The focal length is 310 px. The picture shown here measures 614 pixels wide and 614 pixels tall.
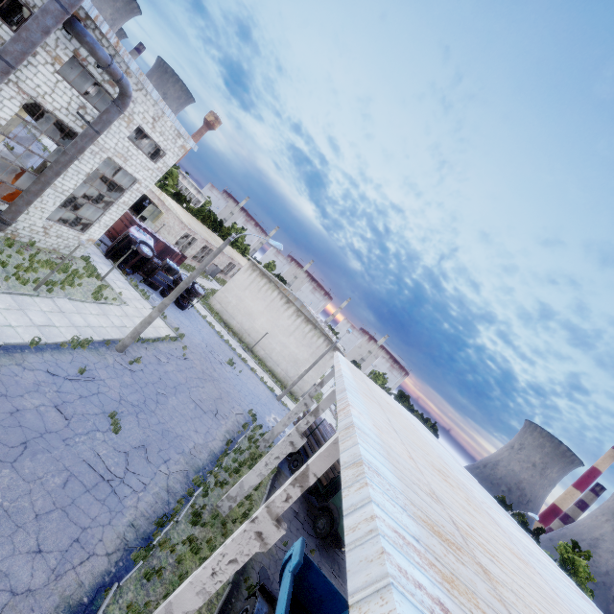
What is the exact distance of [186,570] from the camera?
33.6ft

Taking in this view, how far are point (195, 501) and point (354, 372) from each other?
8804 millimetres

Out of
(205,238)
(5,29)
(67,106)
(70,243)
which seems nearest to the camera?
(5,29)

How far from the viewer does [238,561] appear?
292 inches

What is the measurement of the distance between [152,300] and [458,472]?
80.8 ft

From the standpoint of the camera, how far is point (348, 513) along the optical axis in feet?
8.95

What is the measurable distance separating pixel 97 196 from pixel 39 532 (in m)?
20.7

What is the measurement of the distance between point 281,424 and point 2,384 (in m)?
14.2

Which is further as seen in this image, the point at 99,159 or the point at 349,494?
the point at 99,159

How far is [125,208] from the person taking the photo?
21266mm

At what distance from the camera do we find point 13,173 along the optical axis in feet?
57.6

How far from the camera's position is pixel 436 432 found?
53.2m

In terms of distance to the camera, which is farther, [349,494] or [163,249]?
[163,249]

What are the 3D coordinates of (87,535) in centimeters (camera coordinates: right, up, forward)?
(-625, -653, 876)

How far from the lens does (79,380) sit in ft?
42.4

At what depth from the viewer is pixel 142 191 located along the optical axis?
69.7 feet

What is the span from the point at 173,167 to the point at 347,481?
62705mm

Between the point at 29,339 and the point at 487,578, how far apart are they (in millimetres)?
16286

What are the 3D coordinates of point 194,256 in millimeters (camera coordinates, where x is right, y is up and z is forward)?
(-18176, 8121, 49500)

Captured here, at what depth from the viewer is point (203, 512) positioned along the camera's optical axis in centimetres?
1269

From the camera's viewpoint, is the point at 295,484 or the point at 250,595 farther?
the point at 250,595

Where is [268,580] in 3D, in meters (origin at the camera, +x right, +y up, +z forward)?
(-1.58, -11.15, 12.49)

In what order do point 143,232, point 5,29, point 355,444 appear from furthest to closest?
point 143,232 → point 5,29 → point 355,444
